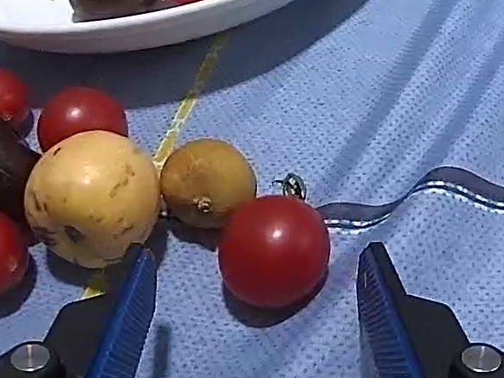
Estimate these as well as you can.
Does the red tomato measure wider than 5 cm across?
No.

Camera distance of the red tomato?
Around 13.3 cm.

